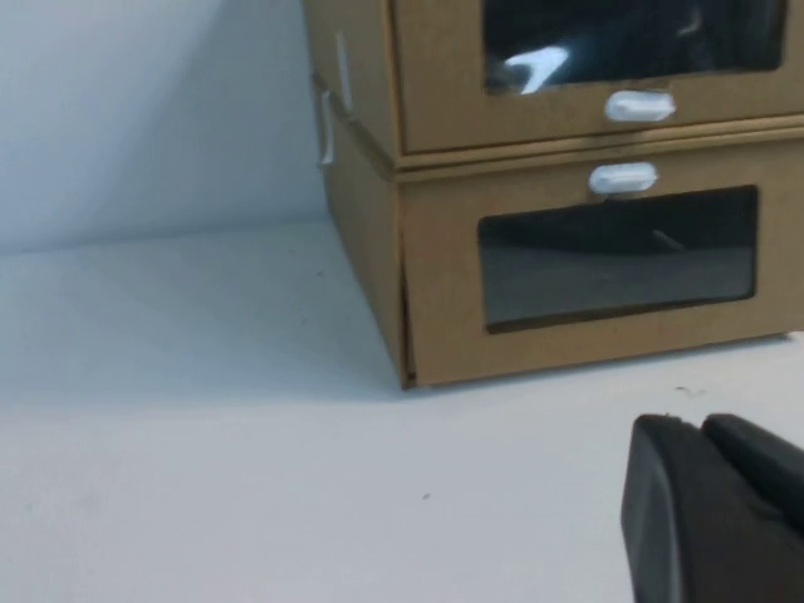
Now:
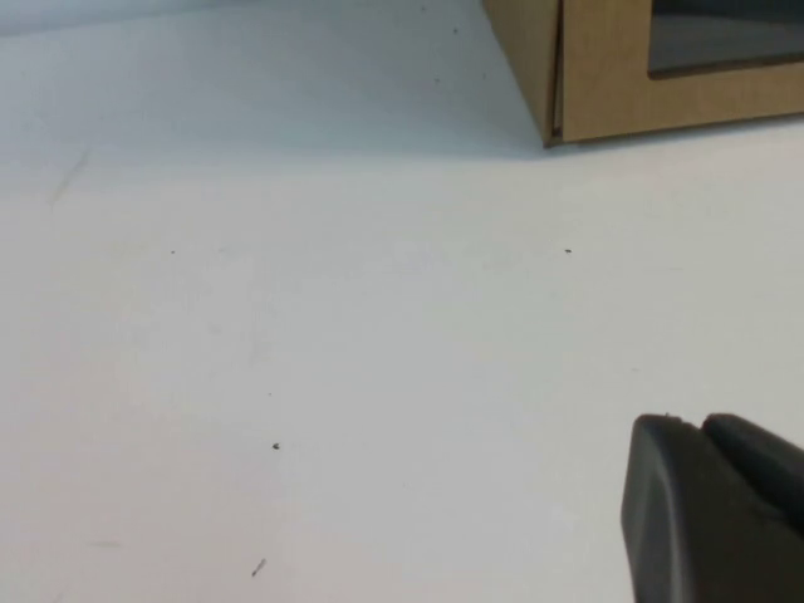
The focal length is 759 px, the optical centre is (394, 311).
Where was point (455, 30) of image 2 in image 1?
[324, 272]
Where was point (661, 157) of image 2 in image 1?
[504, 401]
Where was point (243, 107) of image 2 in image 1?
[115, 350]
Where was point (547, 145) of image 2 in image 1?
[404, 387]
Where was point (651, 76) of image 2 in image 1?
[489, 330]
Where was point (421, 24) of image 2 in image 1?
[293, 265]
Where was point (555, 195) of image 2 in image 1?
[411, 440]
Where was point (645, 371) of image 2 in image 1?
out of view
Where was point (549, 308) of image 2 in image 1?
[403, 564]
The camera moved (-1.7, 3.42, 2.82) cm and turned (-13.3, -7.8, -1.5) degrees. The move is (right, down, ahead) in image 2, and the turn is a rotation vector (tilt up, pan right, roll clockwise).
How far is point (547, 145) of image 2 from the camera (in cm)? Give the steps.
Match in image 1: (404, 387)
Lens distortion: small
Without the rotation = (404, 387) rotated by (13.3, 7.8, 1.5) degrees = (509, 211)
Disparity in y = 211 - 145 = 66 px
Pixels from centre = 211 - 311 = -100 px
Depth = (focal length × move down - pixels from centre × move ahead) / disparity = (759 × 3.42 - (-100) × 2.82) / 66 = (2595.78 - (-282)) / 66 = 2877.78 / 66 = 43.6 cm
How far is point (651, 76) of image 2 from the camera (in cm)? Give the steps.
Match in image 1: (489, 330)
Lens distortion: small
Without the rotation = (489, 330) rotated by (13.3, 7.8, 1.5) degrees = (602, 153)
Disparity in y = 153 - 76 = 77 px
Pixels from centre = 153 - 311 = -158 px
Depth = (focal length × move down - pixels from centre × move ahead) / disparity = (759 × 3.42 - (-158) × 2.82) / 77 = (2595.78 - (-445.56)) / 77 = 3041.34 / 77 = 39.5 cm
